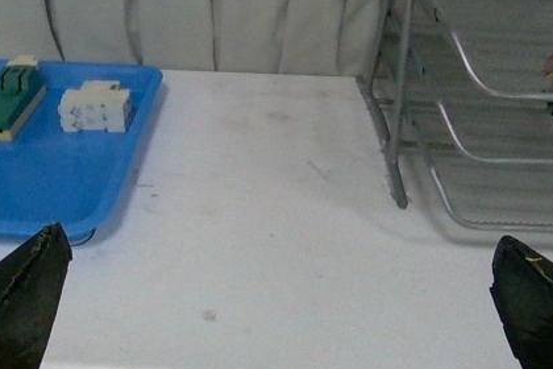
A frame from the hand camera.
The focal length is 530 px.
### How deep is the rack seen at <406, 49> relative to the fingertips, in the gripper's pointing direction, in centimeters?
38.7 centimeters

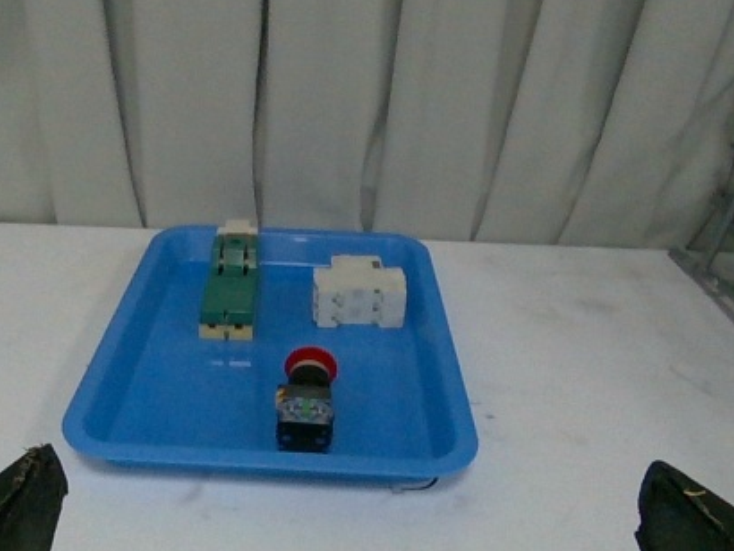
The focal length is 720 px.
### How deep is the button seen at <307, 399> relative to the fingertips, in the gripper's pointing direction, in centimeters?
30.5 centimeters

